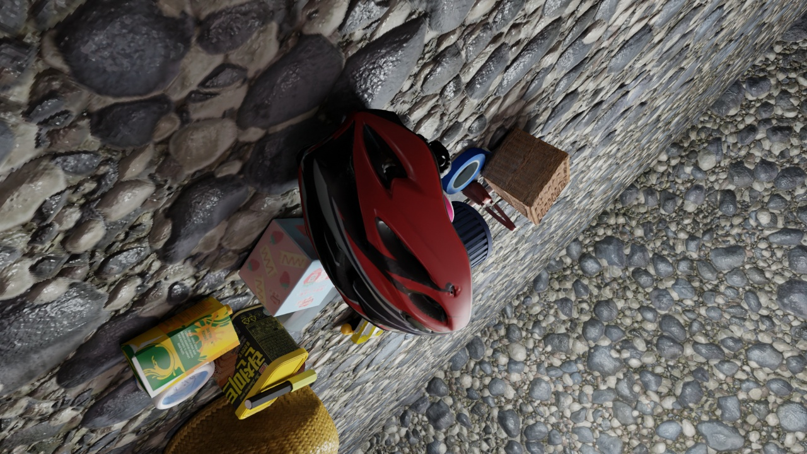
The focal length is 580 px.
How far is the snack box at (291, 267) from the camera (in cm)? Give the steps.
Edges: (271, 221), (311, 307)
Real size ≈ 11.9 cm
Apparent size = √((311 - 271)² + (307 - 221)²) = 95 px
Distance from the camera = focal length × real size / apparent size = 580 × 11.9 / 95 = 72.7 cm
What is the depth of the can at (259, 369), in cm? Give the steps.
Edges: (233, 313), (278, 396)
Real size ≈ 13.6 cm
Apparent size = √((278 - 233)² + (396 - 313)²) = 94 px
Distance from the camera = focal length × real size / apparent size = 580 × 13.6 / 94 = 83.9 cm
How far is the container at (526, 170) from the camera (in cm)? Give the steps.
Edges: (493, 151), (558, 197)
Real size ≈ 14.9 cm
Apparent size = √((558 - 493)² + (197 - 151)²) = 80 px
Distance from the camera = focal length × real size / apparent size = 580 × 14.9 / 80 = 108.0 cm
